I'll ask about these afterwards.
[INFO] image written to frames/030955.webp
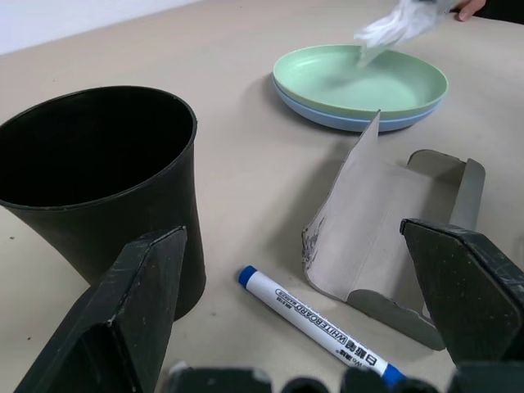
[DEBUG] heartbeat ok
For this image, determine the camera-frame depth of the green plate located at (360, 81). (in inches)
It's about 15.7 inches away.
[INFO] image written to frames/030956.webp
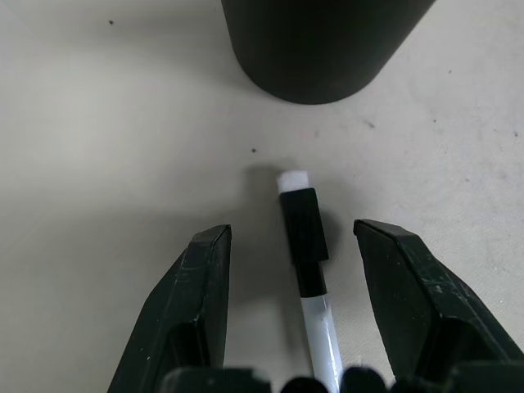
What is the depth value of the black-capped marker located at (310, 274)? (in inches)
Around 4.4 inches.
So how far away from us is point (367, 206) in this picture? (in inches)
It's about 4.9 inches away.
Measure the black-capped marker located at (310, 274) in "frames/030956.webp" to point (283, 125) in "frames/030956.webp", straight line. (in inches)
About 2.3 inches apart.
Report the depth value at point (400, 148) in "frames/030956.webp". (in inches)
About 5.0 inches.
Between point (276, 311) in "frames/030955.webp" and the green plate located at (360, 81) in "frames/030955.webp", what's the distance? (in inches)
Close to 12.3 inches.
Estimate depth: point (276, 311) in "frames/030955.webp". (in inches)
Roughly 7.8 inches.
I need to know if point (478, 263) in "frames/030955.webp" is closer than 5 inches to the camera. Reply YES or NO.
YES
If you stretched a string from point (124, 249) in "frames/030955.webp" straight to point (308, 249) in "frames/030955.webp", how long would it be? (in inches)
5.5 inches
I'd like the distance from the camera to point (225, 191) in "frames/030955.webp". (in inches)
It's 10.8 inches away.
